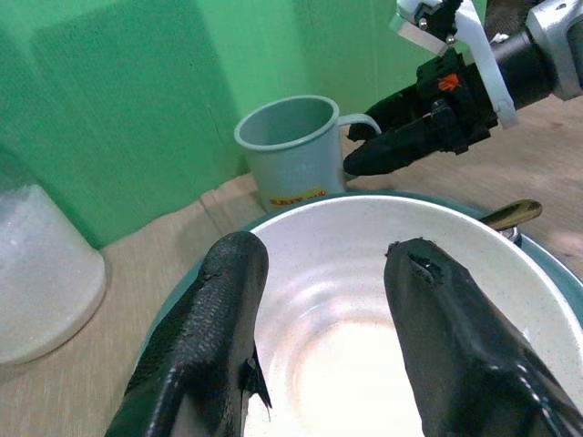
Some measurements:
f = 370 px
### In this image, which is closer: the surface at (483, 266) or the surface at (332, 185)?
The surface at (483, 266)

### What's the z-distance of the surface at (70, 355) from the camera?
27.5 cm

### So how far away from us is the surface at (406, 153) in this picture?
24.4 cm

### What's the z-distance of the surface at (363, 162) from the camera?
26.3 cm

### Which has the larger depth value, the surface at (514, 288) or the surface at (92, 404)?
The surface at (92, 404)

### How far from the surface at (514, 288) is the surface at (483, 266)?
1.7 cm

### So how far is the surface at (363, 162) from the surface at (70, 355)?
25.8 cm

